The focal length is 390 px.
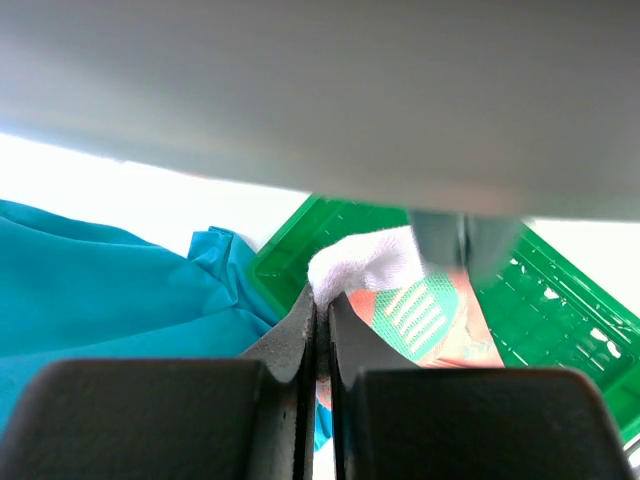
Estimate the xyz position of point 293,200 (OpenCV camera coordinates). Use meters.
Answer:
(-0.042, -0.054, 0.515)

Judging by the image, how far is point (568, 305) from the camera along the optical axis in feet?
1.329

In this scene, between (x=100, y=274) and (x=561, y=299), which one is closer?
(x=100, y=274)

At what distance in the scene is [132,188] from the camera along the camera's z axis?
1.963ft

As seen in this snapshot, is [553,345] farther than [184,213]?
No

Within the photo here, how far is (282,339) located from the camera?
0.300 feet

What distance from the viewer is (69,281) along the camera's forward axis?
1.083 feet

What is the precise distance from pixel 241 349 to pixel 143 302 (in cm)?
11.6

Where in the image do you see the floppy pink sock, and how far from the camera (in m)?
(400, 301), 0.171 m

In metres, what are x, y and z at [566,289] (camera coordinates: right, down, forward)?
(0.245, 0.049, 0.395)

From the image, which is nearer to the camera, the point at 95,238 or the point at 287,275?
the point at 95,238

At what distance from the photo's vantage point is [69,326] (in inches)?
11.84

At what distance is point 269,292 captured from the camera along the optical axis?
1.466 ft

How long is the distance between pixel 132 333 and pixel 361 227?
10.74 inches

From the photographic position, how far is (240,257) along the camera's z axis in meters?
0.509

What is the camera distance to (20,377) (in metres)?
0.234

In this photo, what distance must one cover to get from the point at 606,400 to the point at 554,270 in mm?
137

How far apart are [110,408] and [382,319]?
14.5 cm
